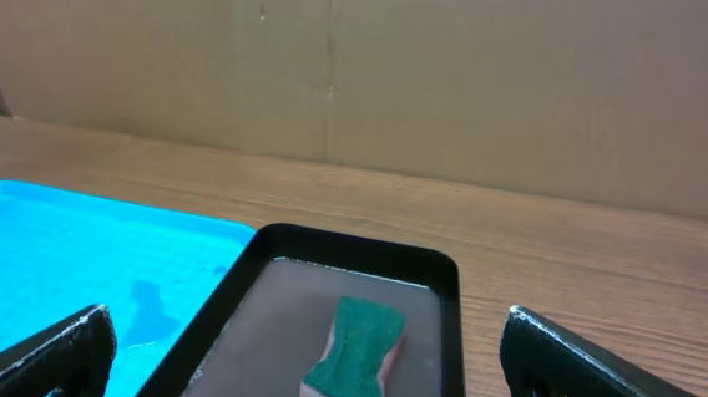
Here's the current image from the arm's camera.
Looking at the image, is the black tray at pixel 418,266 situated on the gripper's left or right? Tell me briefly.
Answer:
Right, judging by the image.
What planar move lines the claw up with the sponge at pixel 347,378, no forward motion? Reply in plain English.
Answer:
26 mm to the right and 156 mm down, then it's aligned.
What is the separation between the fingertips and the wet tray at pixel 241,359? Tell me briefly.
Answer:
Around 238 mm, I'd say.
How far does the hand have to reach forward to get level with the sponge at pixel 347,378? Tell me briefly.
Answer:
About 112 mm along the axis.
Quick check: fingertips to the black tray at pixel 418,266, along the approach axis, how far? Tell me briefly.
Answer:
About 238 mm.
